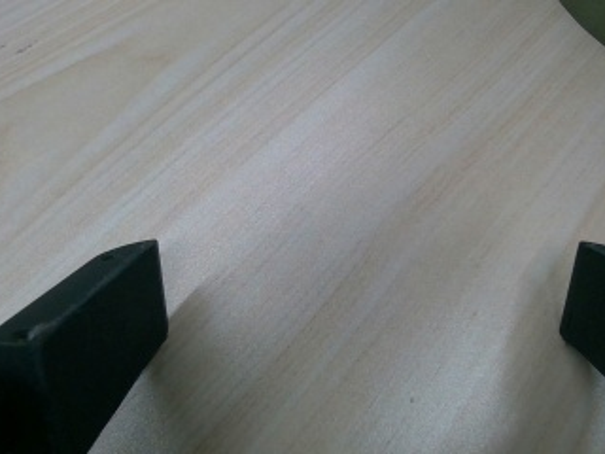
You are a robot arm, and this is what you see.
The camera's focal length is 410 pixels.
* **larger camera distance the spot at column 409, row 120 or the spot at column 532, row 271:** The spot at column 409, row 120.
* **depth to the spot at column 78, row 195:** 12.2 cm.
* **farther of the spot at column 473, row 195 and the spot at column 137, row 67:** The spot at column 137, row 67.
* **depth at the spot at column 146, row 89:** 13.9 cm.
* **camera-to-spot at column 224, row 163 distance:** 12.4 cm.
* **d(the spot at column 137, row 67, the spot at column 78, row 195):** 5.2 cm.
